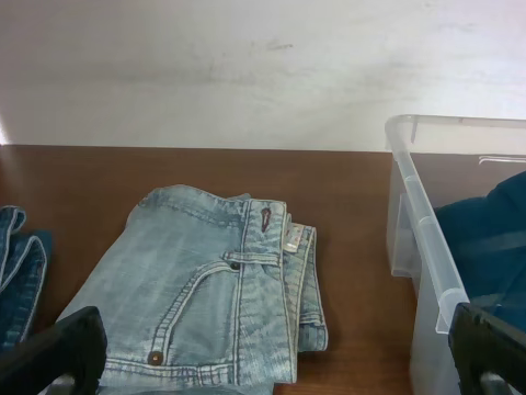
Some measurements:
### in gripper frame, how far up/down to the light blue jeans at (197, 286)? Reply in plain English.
The gripper should go 12.5 cm down.

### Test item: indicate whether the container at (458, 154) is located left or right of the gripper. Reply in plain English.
Right.

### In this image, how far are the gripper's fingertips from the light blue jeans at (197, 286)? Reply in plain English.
Looks like 21.7 cm.

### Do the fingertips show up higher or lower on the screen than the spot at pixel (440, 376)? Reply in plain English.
The fingertips are higher in the image.

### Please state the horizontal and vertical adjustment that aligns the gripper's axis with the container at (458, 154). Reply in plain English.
Move the gripper 18.1 cm right and 4.5 cm down.

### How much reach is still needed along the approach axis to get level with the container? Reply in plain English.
Looks like 27.2 cm.

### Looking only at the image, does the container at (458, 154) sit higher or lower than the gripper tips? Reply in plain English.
The container at (458, 154) is higher in the image.

